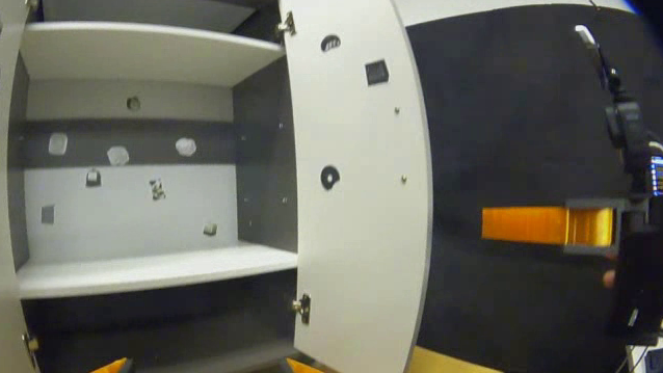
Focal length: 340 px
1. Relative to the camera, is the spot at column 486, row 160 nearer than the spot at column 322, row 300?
no
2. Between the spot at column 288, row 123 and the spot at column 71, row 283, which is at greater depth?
the spot at column 288, row 123
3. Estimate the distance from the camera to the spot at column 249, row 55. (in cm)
59.5 centimetres
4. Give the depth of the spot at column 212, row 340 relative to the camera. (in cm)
52.1 centimetres
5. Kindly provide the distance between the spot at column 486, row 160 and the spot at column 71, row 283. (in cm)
147.1 centimetres
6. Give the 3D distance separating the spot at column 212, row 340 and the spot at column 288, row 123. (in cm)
47.6 centimetres
